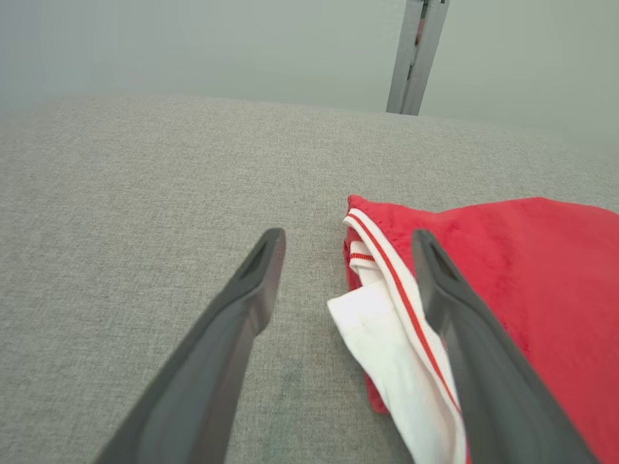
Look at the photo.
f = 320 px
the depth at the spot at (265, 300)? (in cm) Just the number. 8.5
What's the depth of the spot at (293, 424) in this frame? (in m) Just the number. 0.135
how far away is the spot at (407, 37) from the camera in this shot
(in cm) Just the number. 56.7
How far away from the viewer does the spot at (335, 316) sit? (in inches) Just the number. 5.9
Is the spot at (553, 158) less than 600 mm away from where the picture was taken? yes
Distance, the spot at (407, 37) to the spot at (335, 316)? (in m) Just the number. 0.614
